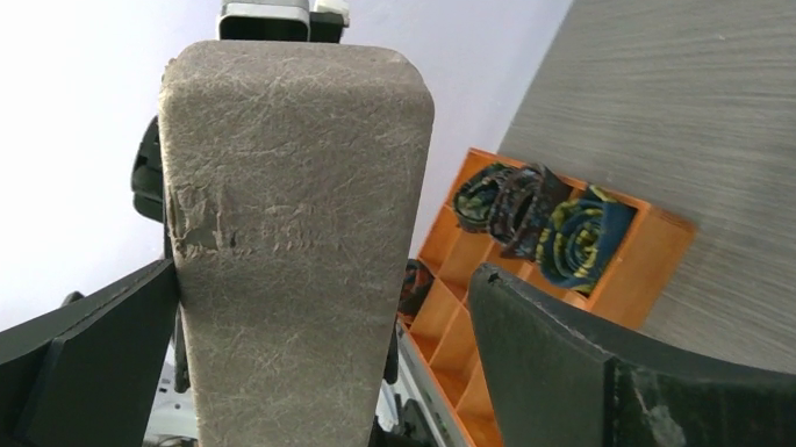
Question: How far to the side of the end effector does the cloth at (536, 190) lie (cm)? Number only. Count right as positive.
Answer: 19.7

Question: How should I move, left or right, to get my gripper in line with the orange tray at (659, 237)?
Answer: right

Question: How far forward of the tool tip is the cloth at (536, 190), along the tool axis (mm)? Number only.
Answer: 234

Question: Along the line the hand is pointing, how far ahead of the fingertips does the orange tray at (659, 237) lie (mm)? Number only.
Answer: 145

